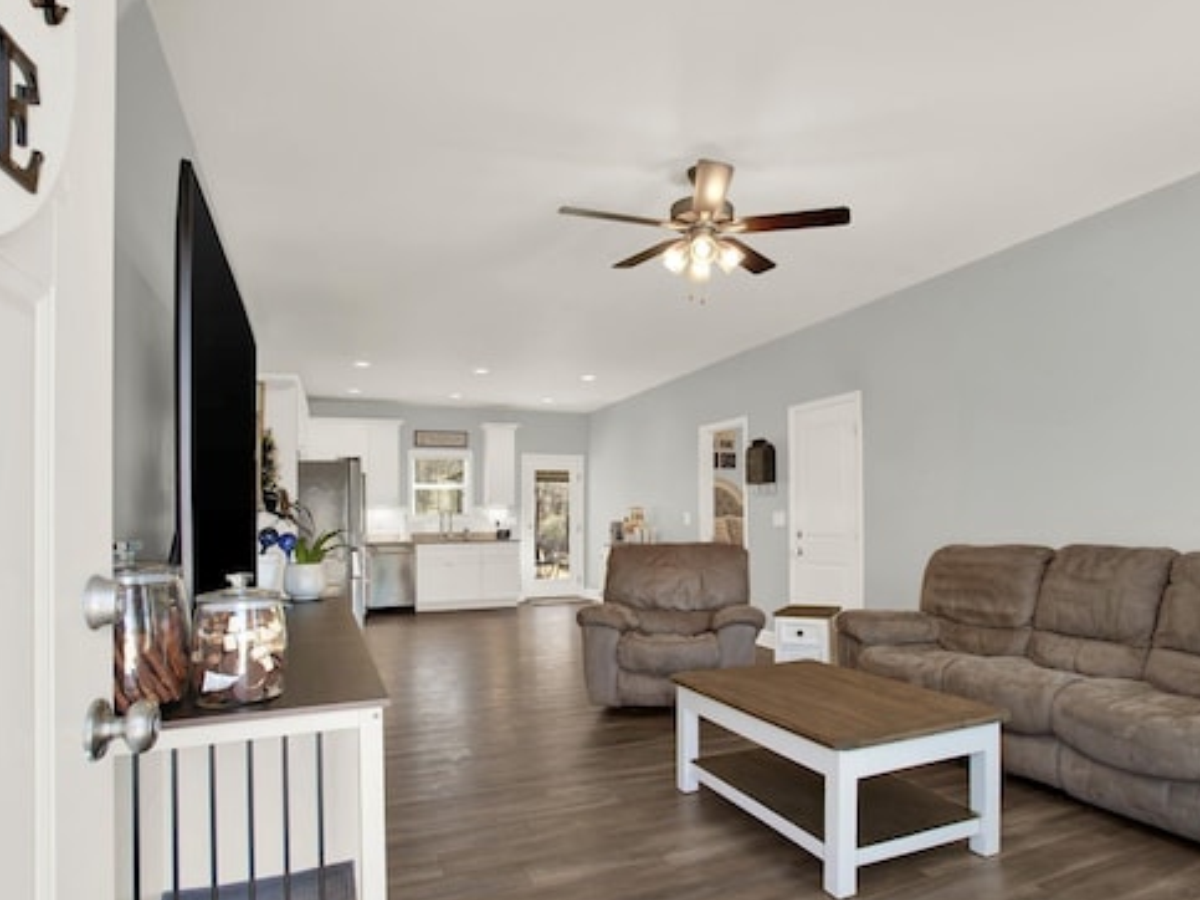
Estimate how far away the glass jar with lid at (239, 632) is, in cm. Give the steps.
Opposite edges: (239, 573), (239, 707)
Real span ~ 25.4 cm
Span in pixels = 707 - 573 = 134 px
Focal length ~ 740 px
Distance from the camera = focal length * real span / span in pixels = 740 * 25.4 / 134 = 140.3 cm
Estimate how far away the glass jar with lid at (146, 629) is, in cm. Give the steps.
Opposite edges: (163, 563), (163, 713)
Real span ~ 26.1 cm
Span in pixels = 713 - 563 = 150 px
Distance from the camera = focal length * real span / span in pixels = 740 * 26.1 / 150 = 128.8 cm
